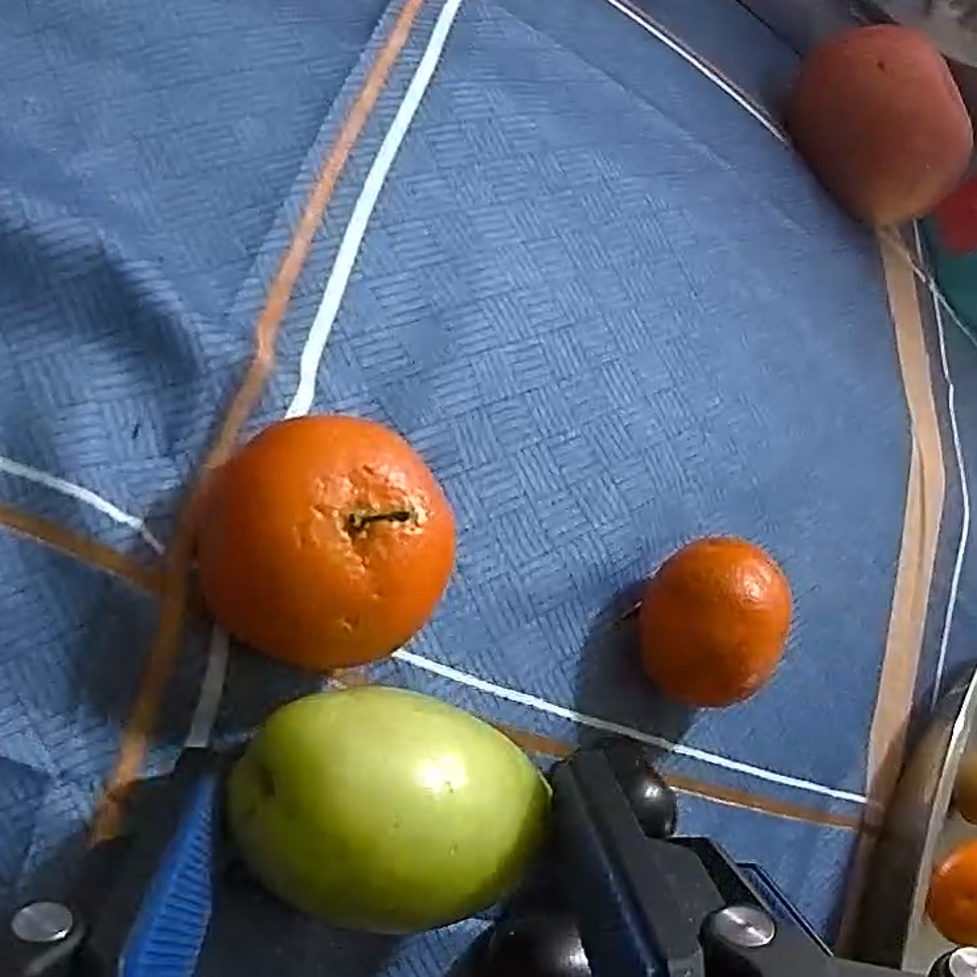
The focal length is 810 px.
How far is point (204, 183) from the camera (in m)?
0.145
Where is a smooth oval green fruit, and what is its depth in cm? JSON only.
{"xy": [390, 811], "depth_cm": 10.3}
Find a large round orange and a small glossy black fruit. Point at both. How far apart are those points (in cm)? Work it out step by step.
Large round orange: pixel (327, 540), depth ≈ 11.3 cm
Small glossy black fruit: pixel (542, 973), depth ≈ 12.9 cm
Offset across the image ≈ 8.5 cm
Depth offset = 12.9 − 11.3 = 1.6 cm
Total distance = √(offset across the image² + depth offset²) = √(8.5² + 1.6²) = 8.6 cm
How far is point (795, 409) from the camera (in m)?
0.210
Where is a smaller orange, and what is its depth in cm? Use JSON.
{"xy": [714, 623], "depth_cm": 15.2}
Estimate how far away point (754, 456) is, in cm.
19.8
